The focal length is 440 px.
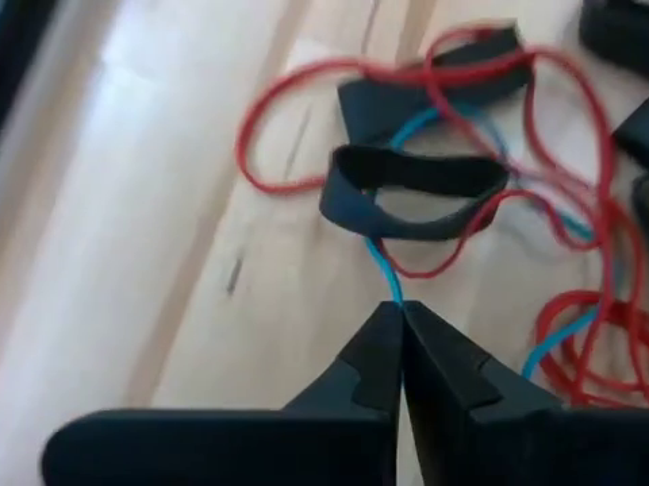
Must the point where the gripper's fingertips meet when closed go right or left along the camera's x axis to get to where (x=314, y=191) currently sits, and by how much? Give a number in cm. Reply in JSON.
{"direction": "left", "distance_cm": 2.3}

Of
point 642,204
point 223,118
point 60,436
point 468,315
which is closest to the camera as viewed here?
point 60,436

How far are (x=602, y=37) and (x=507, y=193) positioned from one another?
54 millimetres

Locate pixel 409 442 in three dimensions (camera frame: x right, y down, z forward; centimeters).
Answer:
(2.6, 6.0, 13.0)

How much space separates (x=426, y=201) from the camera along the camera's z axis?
0.136 m

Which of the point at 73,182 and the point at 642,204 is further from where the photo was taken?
the point at 73,182

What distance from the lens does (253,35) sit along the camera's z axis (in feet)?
0.522

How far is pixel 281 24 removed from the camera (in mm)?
157

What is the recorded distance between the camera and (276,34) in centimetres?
15.7

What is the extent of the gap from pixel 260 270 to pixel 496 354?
0.079 metres

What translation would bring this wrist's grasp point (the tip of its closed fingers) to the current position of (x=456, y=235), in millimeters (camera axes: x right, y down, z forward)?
(18, -22, 17)

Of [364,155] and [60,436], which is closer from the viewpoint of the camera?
[60,436]

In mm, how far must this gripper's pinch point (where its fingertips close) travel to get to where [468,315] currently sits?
33

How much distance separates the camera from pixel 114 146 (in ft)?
0.542

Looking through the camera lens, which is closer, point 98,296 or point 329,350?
point 329,350

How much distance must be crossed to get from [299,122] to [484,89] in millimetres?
61

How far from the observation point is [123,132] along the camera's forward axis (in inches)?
6.50

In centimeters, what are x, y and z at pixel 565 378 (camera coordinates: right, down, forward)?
(6.9, 3.9, 11.8)

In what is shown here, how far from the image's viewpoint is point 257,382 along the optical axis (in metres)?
0.142

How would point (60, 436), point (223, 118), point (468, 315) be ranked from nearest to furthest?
point (60, 436) < point (468, 315) < point (223, 118)

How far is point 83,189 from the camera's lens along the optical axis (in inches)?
6.53

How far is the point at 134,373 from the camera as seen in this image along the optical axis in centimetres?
15.2

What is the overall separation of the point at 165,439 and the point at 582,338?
0.122 meters

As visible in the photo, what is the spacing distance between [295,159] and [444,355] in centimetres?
9.5

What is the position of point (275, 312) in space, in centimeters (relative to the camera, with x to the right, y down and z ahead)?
(-1.6, 2.3, 14.4)

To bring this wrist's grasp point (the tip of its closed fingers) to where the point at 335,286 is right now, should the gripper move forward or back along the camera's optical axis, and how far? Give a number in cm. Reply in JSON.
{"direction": "forward", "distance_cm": 3.3}

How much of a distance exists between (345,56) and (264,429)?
0.140 m
